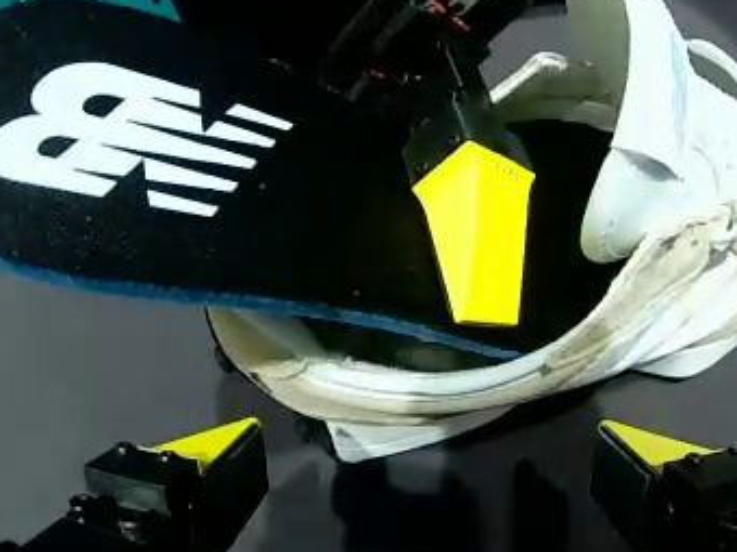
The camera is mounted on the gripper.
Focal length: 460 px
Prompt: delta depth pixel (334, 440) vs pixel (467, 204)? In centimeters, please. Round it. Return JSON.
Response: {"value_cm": 8}

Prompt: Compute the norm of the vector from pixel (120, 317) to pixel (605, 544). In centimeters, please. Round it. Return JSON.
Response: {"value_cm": 28}

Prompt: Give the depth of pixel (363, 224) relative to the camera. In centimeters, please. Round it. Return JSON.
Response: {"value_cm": 9}

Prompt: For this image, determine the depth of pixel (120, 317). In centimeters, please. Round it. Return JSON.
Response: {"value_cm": 25}

